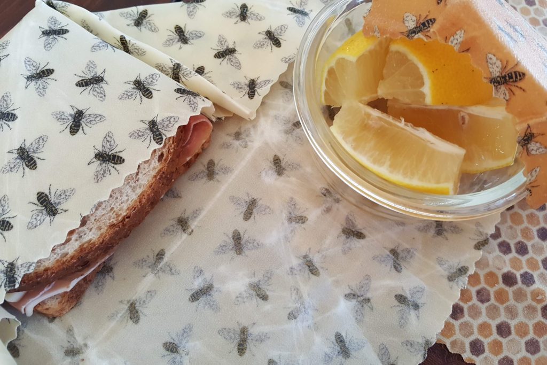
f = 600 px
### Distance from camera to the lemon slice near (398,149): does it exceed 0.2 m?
yep

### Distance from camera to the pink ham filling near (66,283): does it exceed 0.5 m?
nope

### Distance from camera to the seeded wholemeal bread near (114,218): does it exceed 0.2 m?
yep

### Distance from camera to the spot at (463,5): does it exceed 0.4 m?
nope

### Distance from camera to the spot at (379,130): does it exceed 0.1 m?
yep

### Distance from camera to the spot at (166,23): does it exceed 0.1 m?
yep

